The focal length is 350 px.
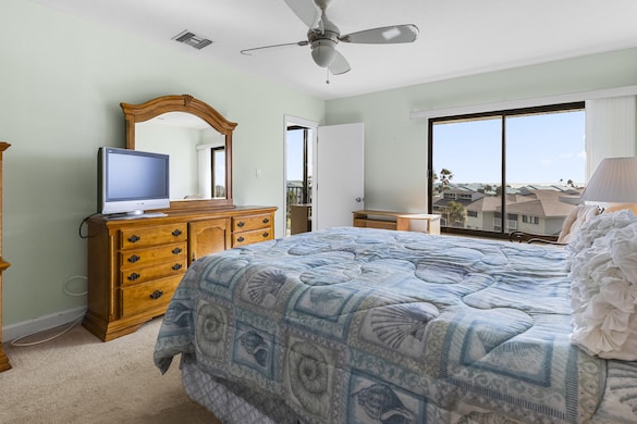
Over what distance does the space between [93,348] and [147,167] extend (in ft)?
4.79

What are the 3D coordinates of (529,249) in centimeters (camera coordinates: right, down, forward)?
(119, 21, 197)

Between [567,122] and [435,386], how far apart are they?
421cm

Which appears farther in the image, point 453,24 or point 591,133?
point 591,133

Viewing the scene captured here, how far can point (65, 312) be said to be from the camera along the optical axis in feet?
9.31

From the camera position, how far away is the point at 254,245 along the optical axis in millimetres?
2112

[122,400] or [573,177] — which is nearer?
[122,400]

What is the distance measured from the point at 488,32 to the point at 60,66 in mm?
3598

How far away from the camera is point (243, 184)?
14.1 ft

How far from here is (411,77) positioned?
4470 millimetres

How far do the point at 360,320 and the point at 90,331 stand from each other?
2556 millimetres

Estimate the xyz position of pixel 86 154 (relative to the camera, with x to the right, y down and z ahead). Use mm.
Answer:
(-1932, -477, 2913)

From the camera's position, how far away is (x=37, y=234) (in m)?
2.67

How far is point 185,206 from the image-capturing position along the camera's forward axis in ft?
11.5

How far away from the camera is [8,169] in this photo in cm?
251

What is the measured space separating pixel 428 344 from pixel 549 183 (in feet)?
13.2

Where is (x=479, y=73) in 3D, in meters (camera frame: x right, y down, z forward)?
(1.96, -1.69, 4.26)

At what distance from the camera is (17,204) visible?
8.41 ft

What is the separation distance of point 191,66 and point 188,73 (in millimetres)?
77

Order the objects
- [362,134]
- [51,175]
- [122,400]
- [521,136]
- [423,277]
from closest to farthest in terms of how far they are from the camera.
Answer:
[423,277] < [122,400] < [51,175] < [521,136] < [362,134]

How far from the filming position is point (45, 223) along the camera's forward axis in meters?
2.70

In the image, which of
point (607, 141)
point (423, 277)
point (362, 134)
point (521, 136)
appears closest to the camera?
point (423, 277)

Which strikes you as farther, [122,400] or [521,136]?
[521,136]
